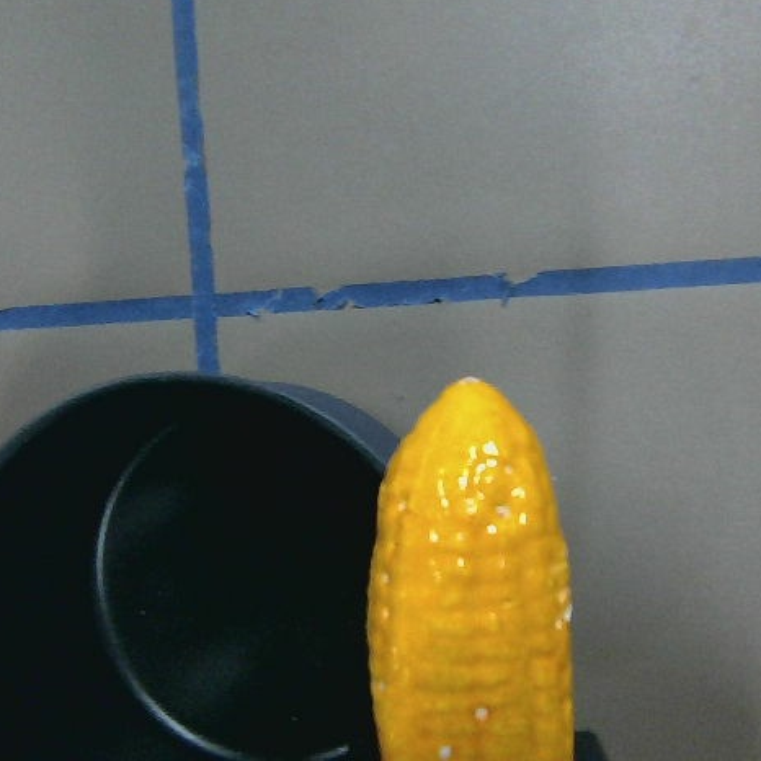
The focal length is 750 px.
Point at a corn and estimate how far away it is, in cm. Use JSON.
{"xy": [469, 565], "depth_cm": 13.4}
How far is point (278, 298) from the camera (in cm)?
31.9
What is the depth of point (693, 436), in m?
0.30
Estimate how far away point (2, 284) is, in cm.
33.4
